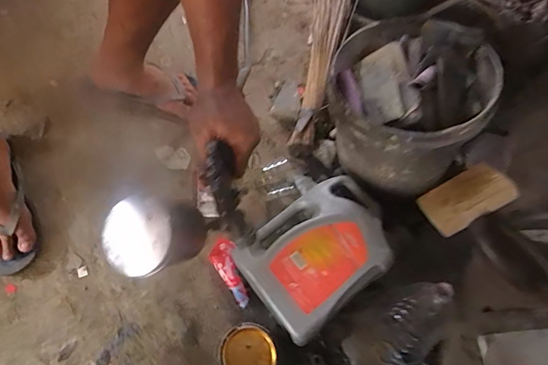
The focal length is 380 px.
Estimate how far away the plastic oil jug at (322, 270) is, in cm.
70.4
